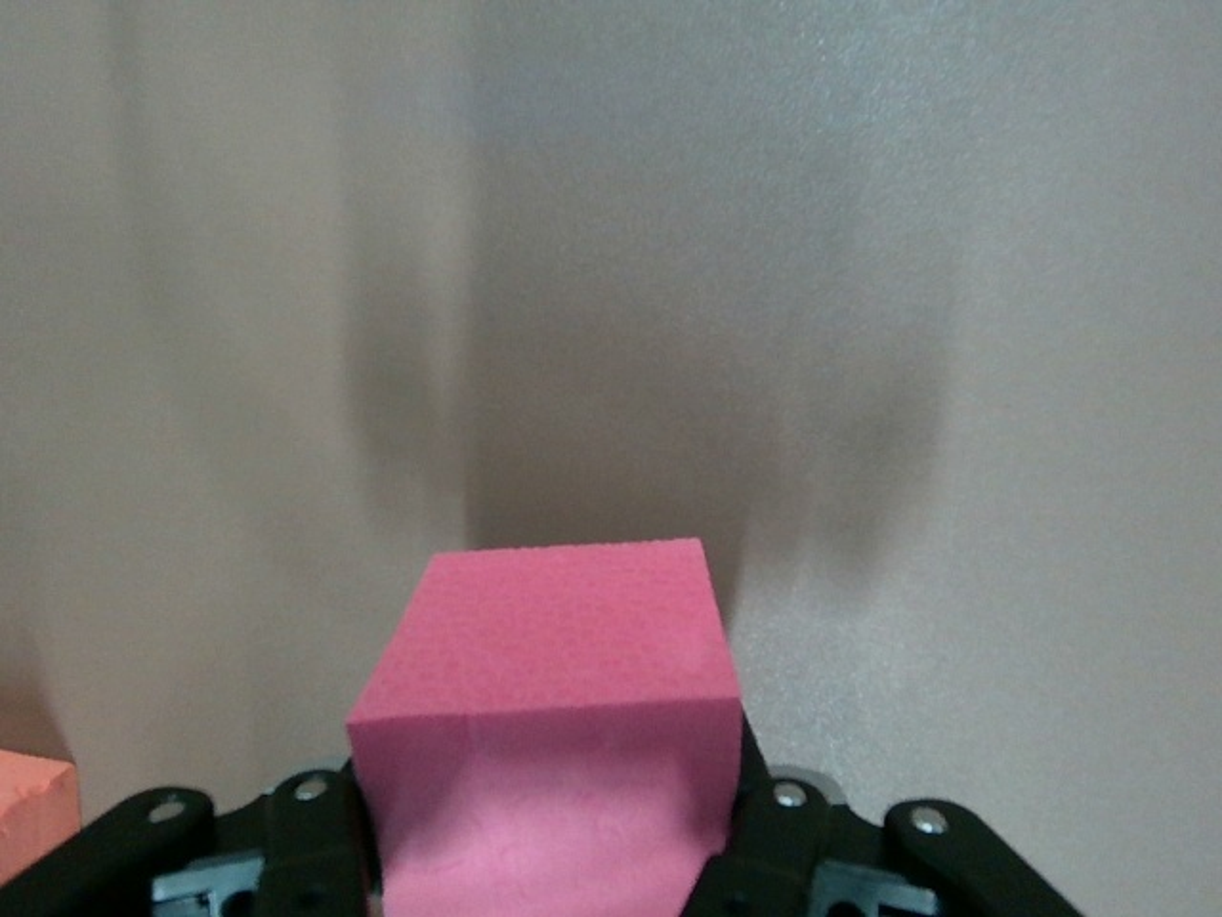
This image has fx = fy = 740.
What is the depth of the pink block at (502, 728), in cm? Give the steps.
Physical span: about 6.0 cm
Edges: (348, 728), (739, 728)
Span in the image = 739 - 348 = 391 px
Distance = focal length * physical span / span in the image = 740 * 6.0 / 391 = 11.4 cm
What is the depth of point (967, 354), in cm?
16.5
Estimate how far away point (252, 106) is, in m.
0.19
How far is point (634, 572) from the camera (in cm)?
15.4
